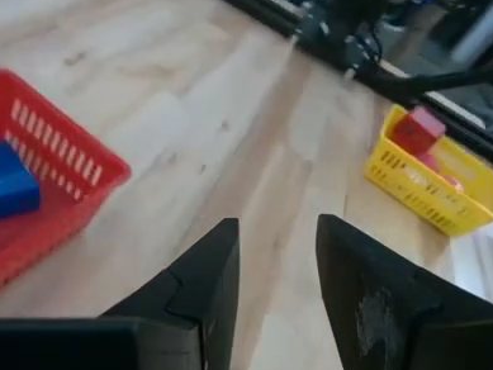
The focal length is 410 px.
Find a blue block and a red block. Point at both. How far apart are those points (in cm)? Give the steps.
Blue block: at (1, 189), depth ≈ 22.5 cm
Red block: at (417, 132), depth ≈ 46.1 cm
Offset across the image ≈ 33.3 cm
Depth offset = 46.1 - 22.5 = 23.6 cm
Total distance = sqrt(offset across the image^2 + depth offset^2) = sqrt(33.3^2 + 23.6^2) = 40.8 cm
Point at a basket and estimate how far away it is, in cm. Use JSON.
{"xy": [458, 210], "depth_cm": 43.9}
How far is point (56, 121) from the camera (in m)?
0.255
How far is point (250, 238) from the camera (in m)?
0.332
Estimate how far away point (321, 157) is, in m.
0.468
